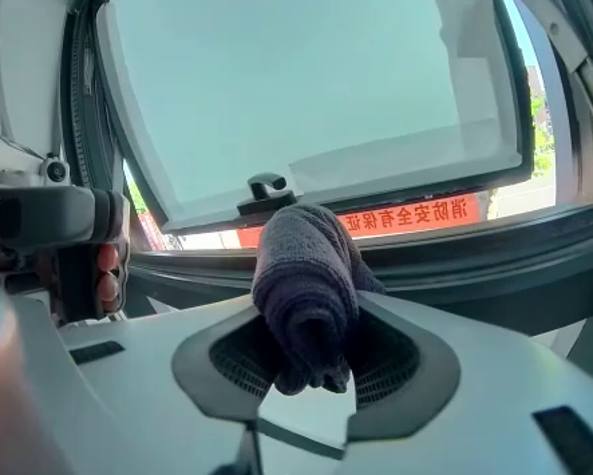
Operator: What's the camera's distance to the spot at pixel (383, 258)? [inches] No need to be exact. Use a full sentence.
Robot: The z-distance from the camera to the spot at pixel (383, 258) is 5 in.
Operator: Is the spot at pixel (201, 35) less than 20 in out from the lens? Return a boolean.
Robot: True
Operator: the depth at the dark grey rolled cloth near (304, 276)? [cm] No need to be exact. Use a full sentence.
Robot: The dark grey rolled cloth near (304, 276) has a depth from the camera of 7 cm.
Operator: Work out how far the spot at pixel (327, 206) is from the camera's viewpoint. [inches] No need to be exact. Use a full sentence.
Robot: The range from the camera to the spot at pixel (327, 206) is 12 in.
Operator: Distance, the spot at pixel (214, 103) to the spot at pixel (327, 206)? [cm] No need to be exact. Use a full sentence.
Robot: A straight line from the spot at pixel (214, 103) to the spot at pixel (327, 206) would be 27 cm long.
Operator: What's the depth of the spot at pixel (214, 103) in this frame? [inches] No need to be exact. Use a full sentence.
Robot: The spot at pixel (214, 103) appears at a camera distance of 12 in.
